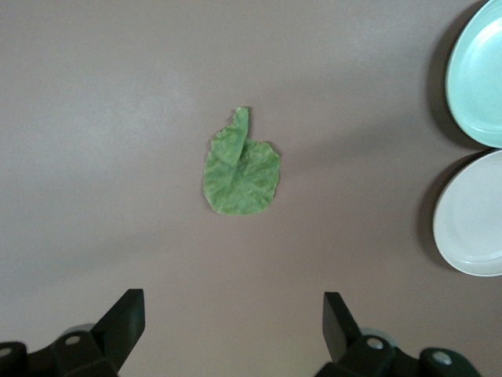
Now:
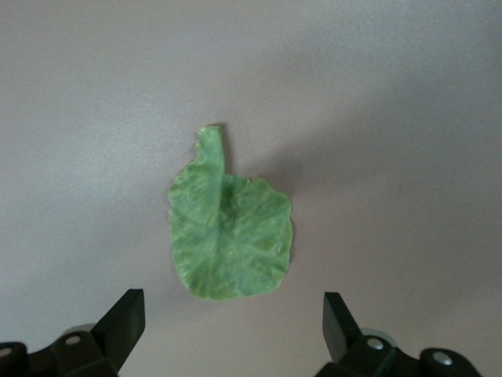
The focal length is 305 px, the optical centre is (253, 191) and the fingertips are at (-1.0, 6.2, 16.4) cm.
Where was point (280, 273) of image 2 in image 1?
[266, 203]
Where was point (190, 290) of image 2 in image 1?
[210, 205]
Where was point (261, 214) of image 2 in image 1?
[262, 164]
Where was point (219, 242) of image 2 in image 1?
[234, 177]
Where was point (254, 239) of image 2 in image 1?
[255, 179]
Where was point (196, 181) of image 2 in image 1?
[229, 137]
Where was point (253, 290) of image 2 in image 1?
[249, 210]
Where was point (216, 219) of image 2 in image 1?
[237, 162]
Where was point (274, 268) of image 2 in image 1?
[263, 199]
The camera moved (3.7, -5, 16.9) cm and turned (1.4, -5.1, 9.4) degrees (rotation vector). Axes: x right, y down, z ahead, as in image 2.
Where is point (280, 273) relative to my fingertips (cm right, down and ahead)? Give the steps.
In image 1: (266, 203)
Lens distortion: small
Without the rotation = (266, 203) rotated by (-1.4, 5.1, -9.4) degrees = (296, 206)
Disparity in y = 206 - 273 = -67 px
Pixels from centre = 206 - 191 = 15 px
Depth = (focal length · move down - pixels from centre · move ahead) / disparity = (305 · (-5) - 15 · 16.9) / (-67) = (-1525 - 253.5) / (-67) = -1778.5 / (-67) = 26.5 cm
Right of the camera = (x - centre x) · depth / focal length = (280 - 253) · 26.5 / 305 = 2.3 cm
Down from the camera = (y - centre y) · depth / focal length = (273 - 191) · 26.5 / 305 = 7.1 cm
Offset = (right, down, depth) - fingertips = (2.3, 7.1, 26.5) - (-1.0, 6.2, 16.4) = (3.3, 0.9, 10.1) cm
Between the fingers? no
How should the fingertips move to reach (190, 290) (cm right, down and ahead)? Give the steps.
In image 1: (210, 205)
Lens distortion: small
Without the rotation = (210, 205) rotated by (-1.4, 5.1, -9.4) degrees = (241, 217)
Disparity in y = 217 - 290 = -73 px
Pixels from centre = 217 - 191 = 26 px
Depth = (focal length · move down - pixels from centre · move ahead) / disparity = (305 · (-5) - 26 · 16.9) / (-73) = (-1525 - 439.4) / (-73) = -1964.4 / (-73) = 26.9 cm
Right of the camera = (x - centre x) · depth / focal length = (190 - 253) · 26.9 / 305 = -5.6 cm
Down from the camera = (y - centre y) · depth / focal length = (290 - 191) · 26.9 / 305 = 8.7 cm
Offset = (right, down, depth) - fingertips = (-5.6, 8.7, 26.9) - (-1.0, 6.2, 16.4) = (-4.6, 2.5, 10.5) cm
Between the fingers? no
